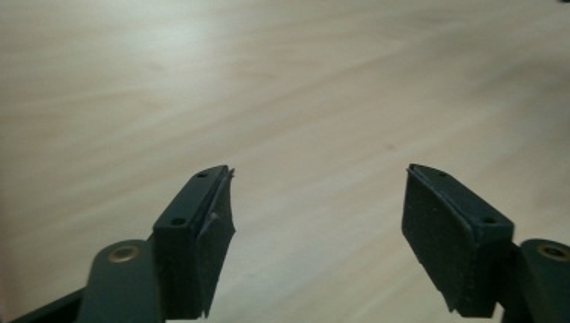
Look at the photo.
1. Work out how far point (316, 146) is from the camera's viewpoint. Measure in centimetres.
approx. 20.7 centimetres
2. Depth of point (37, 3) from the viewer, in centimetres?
approx. 23.9 centimetres
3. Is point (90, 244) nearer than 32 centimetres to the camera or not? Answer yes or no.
yes
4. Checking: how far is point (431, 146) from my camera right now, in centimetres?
approx. 22.5 centimetres
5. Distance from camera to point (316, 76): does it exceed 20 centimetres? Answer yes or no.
yes
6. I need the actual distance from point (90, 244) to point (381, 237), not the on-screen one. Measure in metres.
approx. 0.144 metres
